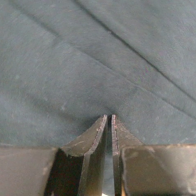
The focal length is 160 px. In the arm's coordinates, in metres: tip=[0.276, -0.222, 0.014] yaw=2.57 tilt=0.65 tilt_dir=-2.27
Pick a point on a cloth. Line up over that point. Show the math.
Cloth: at (115, 57)
Spot straight below the gripper: (109, 117)
Offset right in the image ≈ 0.005 m
Offset up in the image ≈ 0.055 m
Image right, in the arm's axes = (cos(yaw), sin(yaw)) = (cos(2.57), sin(2.57)) = (-0.841, 0.541)
Image up, in the arm's axes = (-sin(yaw), cos(yaw)) = (-0.541, -0.841)
Move = offset right * image right + offset up * image up = 0.005 * (-0.841, 0.541) + 0.055 * (-0.541, -0.841) = (-0.034, -0.044) m
New position = tip + move = (0.276, -0.222) + (-0.034, -0.044) = (0.242, -0.266) m
Length of the move = sqrt((-0.034)^2 + (-0.044)^2) = 0.056 m
Lined up to begin with (within 0.02 m)? 0.056 >= 0.02, so no
